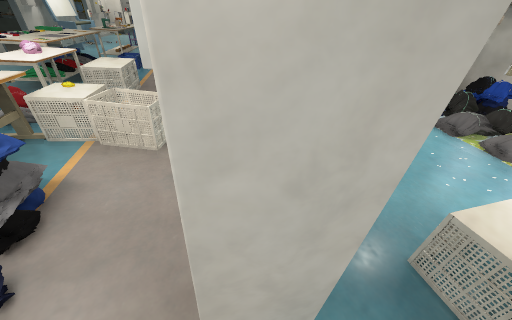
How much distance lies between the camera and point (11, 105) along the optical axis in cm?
226.2

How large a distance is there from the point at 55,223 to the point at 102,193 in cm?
37.7

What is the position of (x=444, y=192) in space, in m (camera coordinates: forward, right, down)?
(2.321, 2.117, 0.365)

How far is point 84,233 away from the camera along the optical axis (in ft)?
5.115

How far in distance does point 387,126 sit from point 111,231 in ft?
6.262

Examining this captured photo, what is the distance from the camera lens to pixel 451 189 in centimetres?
237.7

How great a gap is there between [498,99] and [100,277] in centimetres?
707.3

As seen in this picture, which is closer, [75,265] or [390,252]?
[75,265]

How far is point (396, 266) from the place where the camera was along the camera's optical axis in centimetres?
154.3

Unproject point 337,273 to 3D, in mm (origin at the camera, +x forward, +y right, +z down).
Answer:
(858, 338, 471)

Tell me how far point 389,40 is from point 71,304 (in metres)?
1.852

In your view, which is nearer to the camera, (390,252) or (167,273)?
(167,273)

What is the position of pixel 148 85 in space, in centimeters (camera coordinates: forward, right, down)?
(463.3, -240.9, -167.0)

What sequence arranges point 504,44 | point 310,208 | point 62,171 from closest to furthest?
1. point 310,208
2. point 62,171
3. point 504,44

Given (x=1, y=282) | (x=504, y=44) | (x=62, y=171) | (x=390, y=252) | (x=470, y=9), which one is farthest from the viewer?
(x=504, y=44)

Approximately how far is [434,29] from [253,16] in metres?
0.317

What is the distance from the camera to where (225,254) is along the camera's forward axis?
61.0 cm

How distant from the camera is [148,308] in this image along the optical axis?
3.948 ft

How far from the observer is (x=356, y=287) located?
4.578 feet

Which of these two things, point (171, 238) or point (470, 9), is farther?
point (171, 238)

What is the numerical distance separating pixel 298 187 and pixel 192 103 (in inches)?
12.35

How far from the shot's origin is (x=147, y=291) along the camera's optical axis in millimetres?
1275

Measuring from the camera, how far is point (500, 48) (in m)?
4.958
